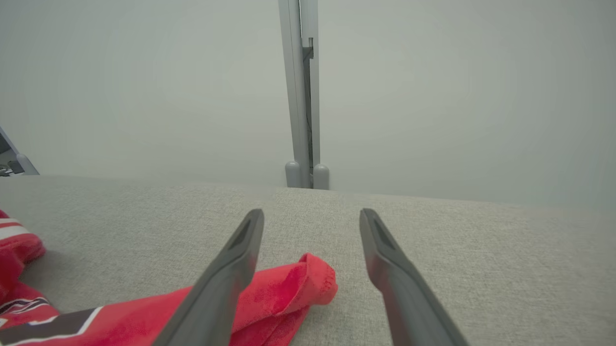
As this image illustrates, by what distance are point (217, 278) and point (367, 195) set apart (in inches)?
9.47

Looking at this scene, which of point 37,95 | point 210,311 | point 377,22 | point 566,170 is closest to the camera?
point 210,311

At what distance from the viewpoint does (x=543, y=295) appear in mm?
154

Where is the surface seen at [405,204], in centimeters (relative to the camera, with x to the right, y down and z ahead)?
(10.6, 3.5, 26.4)

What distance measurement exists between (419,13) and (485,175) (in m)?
0.35

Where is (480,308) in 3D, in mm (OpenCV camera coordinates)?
(112, 88, 148)

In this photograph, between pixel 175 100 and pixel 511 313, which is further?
pixel 175 100

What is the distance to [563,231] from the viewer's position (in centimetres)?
21.5

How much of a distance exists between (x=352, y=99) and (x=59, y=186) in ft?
1.68

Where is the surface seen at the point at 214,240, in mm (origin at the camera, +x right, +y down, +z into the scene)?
(-84, 61, 213)

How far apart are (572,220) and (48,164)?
1316 mm

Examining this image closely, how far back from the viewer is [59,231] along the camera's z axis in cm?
23.6

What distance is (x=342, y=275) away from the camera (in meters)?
0.17

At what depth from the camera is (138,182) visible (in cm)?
34.0

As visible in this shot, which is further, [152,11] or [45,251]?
[152,11]

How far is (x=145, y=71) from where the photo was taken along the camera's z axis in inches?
22.75

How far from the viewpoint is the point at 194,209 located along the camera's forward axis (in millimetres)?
261

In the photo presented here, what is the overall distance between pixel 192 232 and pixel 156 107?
1.740ft

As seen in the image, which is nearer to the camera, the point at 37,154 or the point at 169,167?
the point at 169,167

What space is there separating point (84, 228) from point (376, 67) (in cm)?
49.9

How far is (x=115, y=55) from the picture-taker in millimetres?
570

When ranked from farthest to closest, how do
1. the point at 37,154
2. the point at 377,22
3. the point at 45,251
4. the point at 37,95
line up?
the point at 37,154 > the point at 37,95 > the point at 377,22 > the point at 45,251

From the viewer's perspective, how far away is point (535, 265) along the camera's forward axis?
178 millimetres
